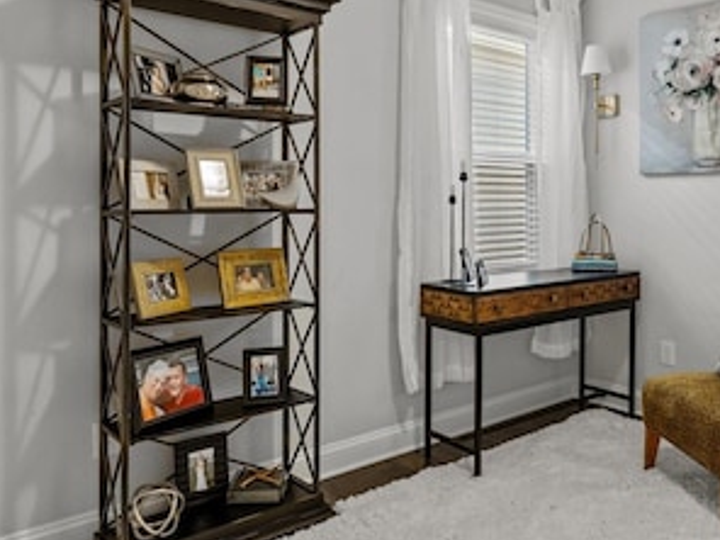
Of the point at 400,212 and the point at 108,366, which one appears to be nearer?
the point at 108,366

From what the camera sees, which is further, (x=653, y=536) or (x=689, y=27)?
(x=689, y=27)

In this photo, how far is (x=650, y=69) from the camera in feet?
12.3

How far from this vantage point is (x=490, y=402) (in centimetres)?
386

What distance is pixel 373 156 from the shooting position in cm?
333

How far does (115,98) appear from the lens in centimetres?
256

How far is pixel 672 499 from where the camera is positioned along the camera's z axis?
2.75 meters

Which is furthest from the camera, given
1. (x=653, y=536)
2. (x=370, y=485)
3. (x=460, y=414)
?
(x=460, y=414)

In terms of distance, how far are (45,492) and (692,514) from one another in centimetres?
222

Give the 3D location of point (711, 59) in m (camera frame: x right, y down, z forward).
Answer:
(1.75, -1.05, 3.44)

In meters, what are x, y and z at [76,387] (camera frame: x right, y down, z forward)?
(-0.91, 0.38, 2.70)

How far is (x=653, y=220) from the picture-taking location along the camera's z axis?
381 centimetres

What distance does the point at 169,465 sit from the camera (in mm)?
2900

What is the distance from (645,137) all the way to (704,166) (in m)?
0.40

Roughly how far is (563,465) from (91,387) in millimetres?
1873

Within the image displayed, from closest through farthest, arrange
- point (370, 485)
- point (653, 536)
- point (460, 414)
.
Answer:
point (653, 536)
point (370, 485)
point (460, 414)

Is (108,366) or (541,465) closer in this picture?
(108,366)

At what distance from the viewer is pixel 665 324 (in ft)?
12.4

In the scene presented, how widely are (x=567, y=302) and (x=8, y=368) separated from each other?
88.2 inches

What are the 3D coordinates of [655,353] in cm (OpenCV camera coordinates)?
(160, 46, 385)

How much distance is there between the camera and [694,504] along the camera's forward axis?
8.81ft

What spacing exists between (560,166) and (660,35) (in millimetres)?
862

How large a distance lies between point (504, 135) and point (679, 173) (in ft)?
3.08
